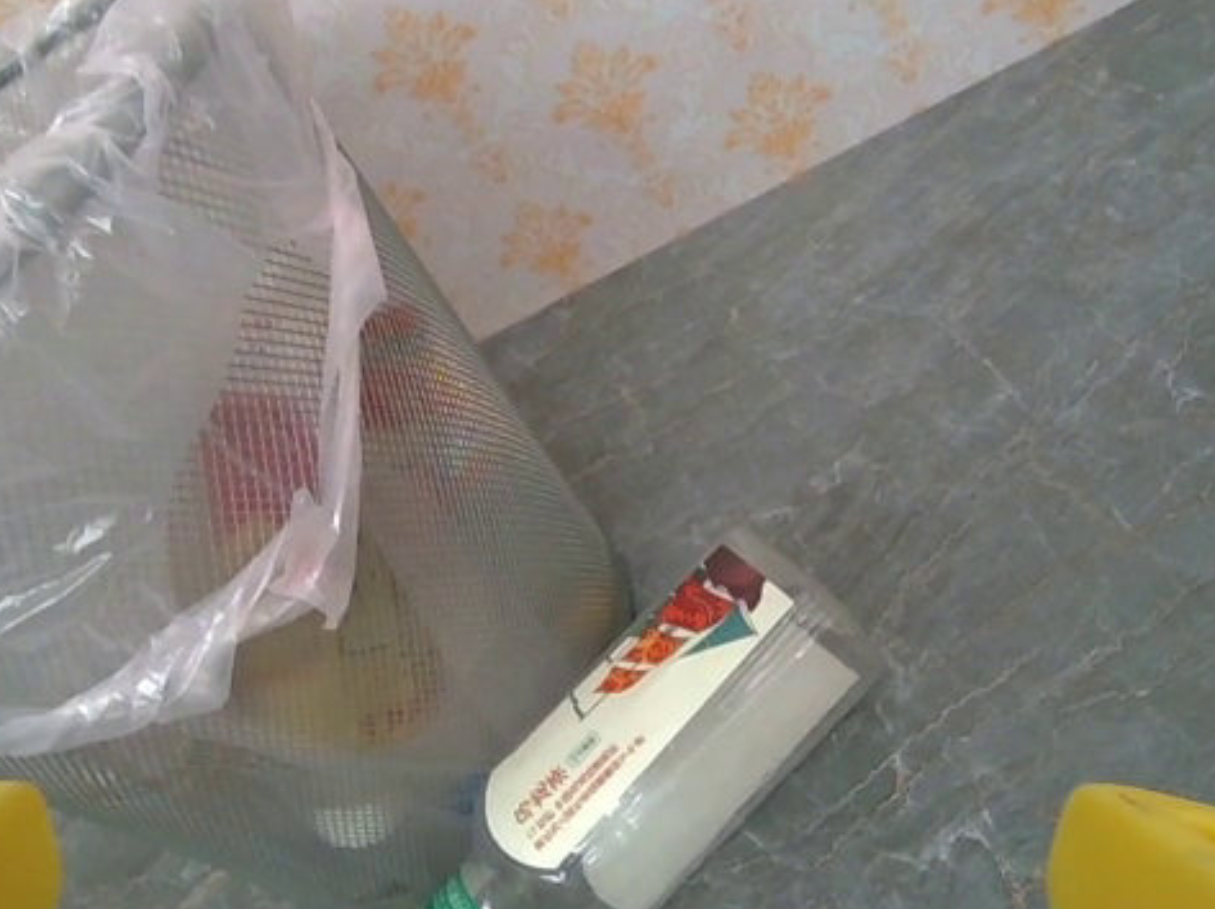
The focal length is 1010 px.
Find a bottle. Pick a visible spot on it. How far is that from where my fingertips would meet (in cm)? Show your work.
Where the fingertips would meet: pixel (554, 831), depth ≈ 9.3 cm
Bottle: pixel (712, 694), depth ≈ 30.3 cm
Ahead = object depth - fingertip depth = 30.3 - 9.3 = 21.0 cm
Right of the fingertips ≈ 4.9 cm
Down from the fingertips ≈ 3.8 cm
Straight-line distance = √(ahead² + right² + down²) = √(21.0² + 4.9² + 3.8²) = 21.9 cm
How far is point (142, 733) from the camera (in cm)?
27.0
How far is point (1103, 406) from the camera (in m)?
0.37
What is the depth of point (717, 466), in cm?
45.1
